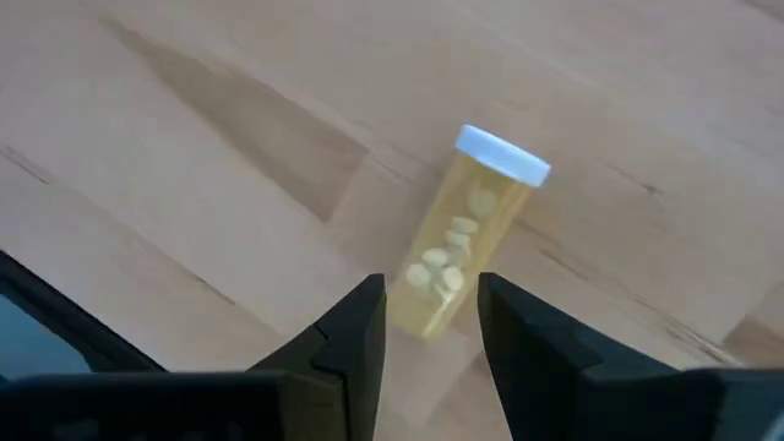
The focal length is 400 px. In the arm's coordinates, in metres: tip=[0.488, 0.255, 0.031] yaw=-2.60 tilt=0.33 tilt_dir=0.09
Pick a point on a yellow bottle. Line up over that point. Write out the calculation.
Yellow bottle: at (496, 172)
Where the gripper would land: (449, 267)
Error right in the picture: about 0.013 m
Error up in the picture: about 0.031 m
Picture right, in the arm's axes = (cos(yaw), sin(yaw)) = (cos(-2.60), sin(-2.60)) = (-0.857, -0.516)
Picture up, in the arm's axes = (-sin(yaw), cos(yaw)) = (0.516, -0.857)
Move = error right * picture right + error up * picture up = 0.013 * (-0.857, -0.516) + 0.031 * (0.516, -0.857) = (0.005, -0.033) m
New position = tip + move = (0.488, 0.255) + (0.005, -0.033) = (0.493, 0.222) m
Length of the move = sqrt(0.005^2 + (-0.033)^2) = 0.033 m
Lined up to begin with (within 0.02 m)? 0.033 >= 0.02, so no
